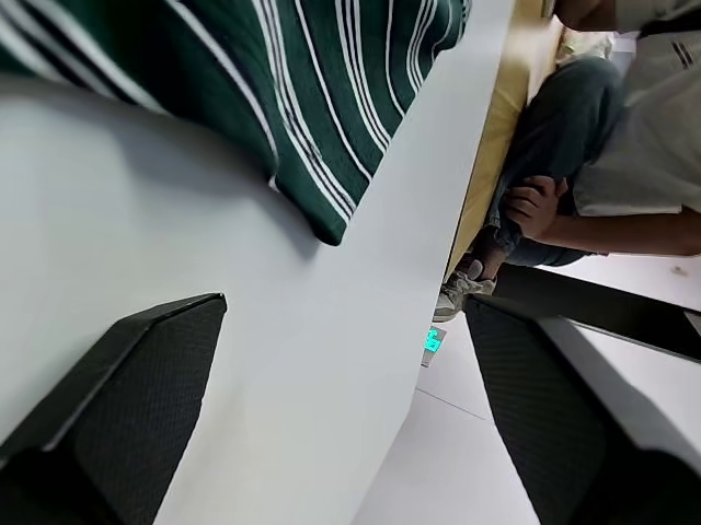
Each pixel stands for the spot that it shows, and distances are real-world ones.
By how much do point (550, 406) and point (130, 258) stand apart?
0.103 m

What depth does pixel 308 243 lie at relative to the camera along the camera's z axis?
0.155m

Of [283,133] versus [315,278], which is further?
[315,278]

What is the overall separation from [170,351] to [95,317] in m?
0.025

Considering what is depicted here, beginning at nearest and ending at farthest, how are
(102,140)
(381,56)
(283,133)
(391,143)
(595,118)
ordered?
(102,140) < (283,133) < (381,56) < (391,143) < (595,118)

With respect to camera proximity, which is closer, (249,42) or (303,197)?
(249,42)

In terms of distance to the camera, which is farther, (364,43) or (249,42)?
(364,43)

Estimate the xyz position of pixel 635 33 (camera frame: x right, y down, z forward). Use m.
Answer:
(0.629, -0.546, 0.706)

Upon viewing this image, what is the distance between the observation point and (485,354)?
3.54 inches

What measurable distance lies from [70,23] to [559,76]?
0.869 m

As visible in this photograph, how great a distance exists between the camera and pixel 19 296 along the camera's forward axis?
69 mm

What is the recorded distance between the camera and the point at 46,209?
69mm

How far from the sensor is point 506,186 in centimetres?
72.9

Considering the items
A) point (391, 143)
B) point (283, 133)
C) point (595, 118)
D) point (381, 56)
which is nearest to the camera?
point (283, 133)

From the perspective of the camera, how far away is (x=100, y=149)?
7.4cm

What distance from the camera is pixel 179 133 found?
8.8cm

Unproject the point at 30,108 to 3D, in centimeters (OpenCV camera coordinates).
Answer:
(-6.0, -3.3, 6.1)

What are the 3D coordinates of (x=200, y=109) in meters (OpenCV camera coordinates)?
(-0.037, -0.044, 0.085)

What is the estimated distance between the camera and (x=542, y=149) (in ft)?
2.236

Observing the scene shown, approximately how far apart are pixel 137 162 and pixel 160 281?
0.108 ft

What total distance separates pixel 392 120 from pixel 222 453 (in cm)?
18.3

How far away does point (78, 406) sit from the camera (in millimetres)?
53

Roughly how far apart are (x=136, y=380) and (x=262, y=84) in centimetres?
8.2
